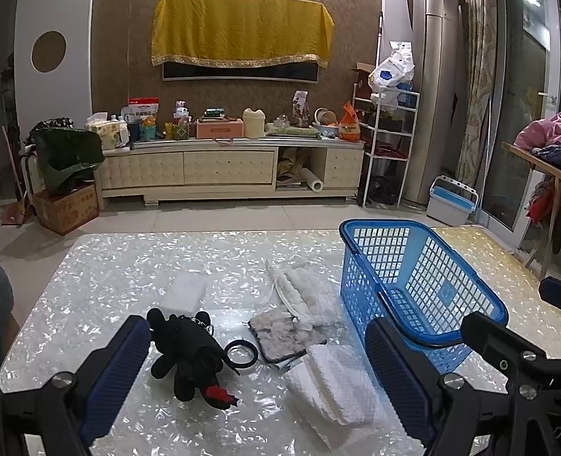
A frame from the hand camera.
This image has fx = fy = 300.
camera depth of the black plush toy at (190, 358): 0.311 meters.
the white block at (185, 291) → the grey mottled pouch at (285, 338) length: 0.182 meters.
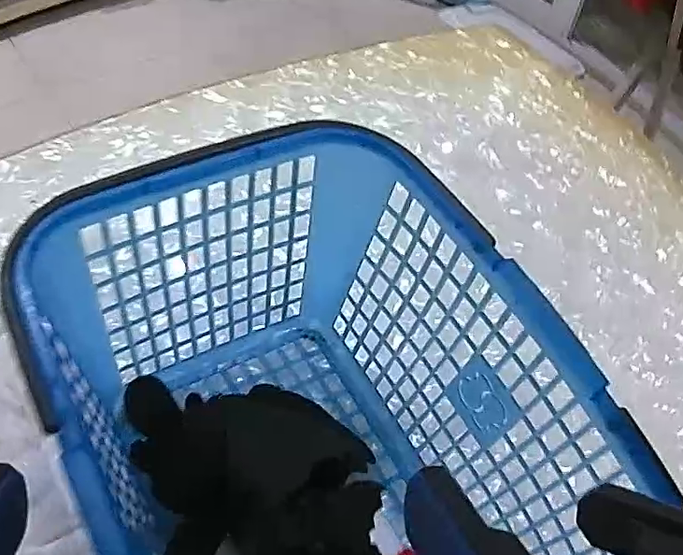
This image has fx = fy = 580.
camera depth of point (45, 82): 1.163 meters.
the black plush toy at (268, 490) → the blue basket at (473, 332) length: 0.113 meters.
